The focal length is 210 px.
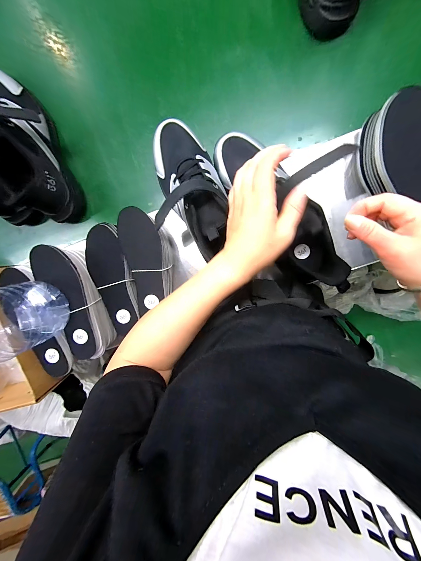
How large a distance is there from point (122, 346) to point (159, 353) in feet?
0.178

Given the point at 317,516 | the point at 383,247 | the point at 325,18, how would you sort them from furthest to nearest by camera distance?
the point at 325,18 → the point at 383,247 → the point at 317,516

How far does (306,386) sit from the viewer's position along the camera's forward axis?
170 millimetres

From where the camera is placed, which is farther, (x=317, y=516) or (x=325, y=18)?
(x=325, y=18)

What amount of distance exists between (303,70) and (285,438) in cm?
55.9

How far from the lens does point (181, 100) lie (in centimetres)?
40.5

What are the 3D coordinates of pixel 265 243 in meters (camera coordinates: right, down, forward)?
(0.054, -0.037, 0.211)

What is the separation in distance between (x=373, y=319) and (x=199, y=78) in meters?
1.334

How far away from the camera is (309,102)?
396 millimetres

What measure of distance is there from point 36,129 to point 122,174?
157 millimetres

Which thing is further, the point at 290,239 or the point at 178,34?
the point at 178,34

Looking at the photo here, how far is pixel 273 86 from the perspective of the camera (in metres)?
0.396

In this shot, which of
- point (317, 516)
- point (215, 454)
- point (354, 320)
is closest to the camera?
point (317, 516)

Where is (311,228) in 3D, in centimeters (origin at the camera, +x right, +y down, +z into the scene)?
(12.9, -6.7, 27.1)

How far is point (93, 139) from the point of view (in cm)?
42.3

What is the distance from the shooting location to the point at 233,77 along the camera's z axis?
1.300ft

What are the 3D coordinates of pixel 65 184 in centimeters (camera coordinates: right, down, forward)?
(-27.7, -18.4, 40.7)

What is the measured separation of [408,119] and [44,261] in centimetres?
63.7

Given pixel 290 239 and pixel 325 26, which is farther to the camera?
pixel 325 26

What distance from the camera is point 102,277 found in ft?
1.293

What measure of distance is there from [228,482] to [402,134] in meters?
0.517

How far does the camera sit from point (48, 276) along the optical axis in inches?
14.52

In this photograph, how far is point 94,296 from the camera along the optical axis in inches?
15.65
